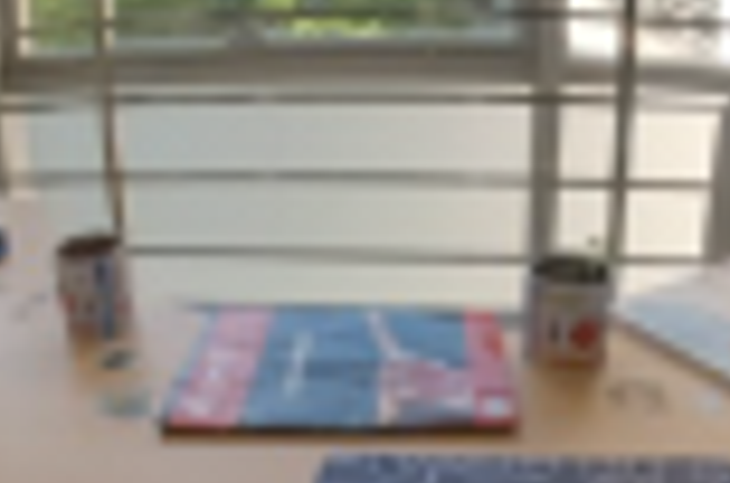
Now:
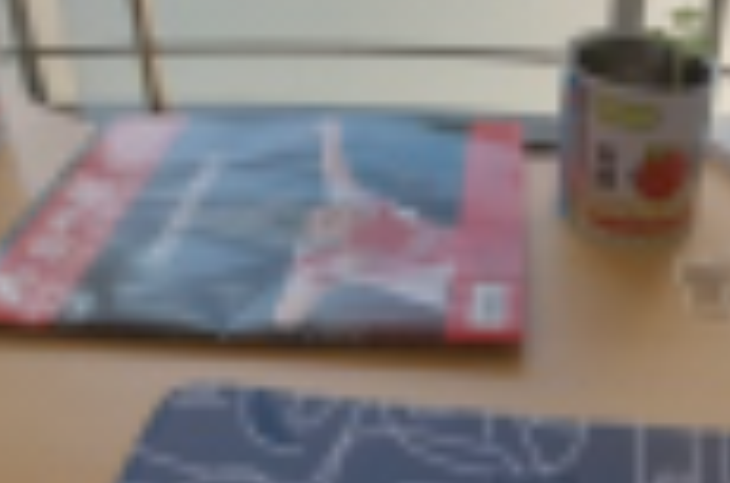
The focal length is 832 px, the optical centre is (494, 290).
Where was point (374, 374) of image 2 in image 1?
[439, 444]
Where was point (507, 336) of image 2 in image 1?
[509, 422]
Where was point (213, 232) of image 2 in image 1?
[321, 375]
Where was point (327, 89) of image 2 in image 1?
[284, 289]
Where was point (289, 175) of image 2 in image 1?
[358, 343]
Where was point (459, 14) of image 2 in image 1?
[399, 222]
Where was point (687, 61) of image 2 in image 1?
[595, 266]
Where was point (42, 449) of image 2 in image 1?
out of view
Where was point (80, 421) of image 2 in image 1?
[273, 476]
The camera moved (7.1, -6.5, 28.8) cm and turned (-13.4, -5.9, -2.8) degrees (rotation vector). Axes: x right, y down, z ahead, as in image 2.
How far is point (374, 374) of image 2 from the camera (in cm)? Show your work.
Match in image 1: (439, 444)
Lens distortion: small
Corrected for the turn = (439, 444) rotated by (13.4, 5.9, 2.8) degrees = (523, 247)
Disparity in x = 523 - 374 = 149 px
Pixels from centre = 523 - 494 = 29 px
Depth = (focal length * move right - pixels from centre * move ahead) / disparity = (832 * 7.1 - 29 * 28.8) / 149 = (5907.2 - 835.2) / 149 = 5072 / 149 = 34.0 cm
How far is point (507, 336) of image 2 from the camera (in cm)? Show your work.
Match in image 1: (509, 422)
Lens distortion: small
Corrected for the turn = (509, 422) rotated by (13.4, 5.9, 2.8) degrees = (593, 229)
Disparity in y = 229 - 336 = -107 px
Pixels from centre = 229 - 290 = -61 px
Depth = (focal length * move down - pixels from centre * move ahead) / disparity = (832 * (-6.5) - (-61) * 28.8) / (-107) = (-5408 - (-1756.8)) / (-107) = -3651.2 / (-107) = 34.1 cm
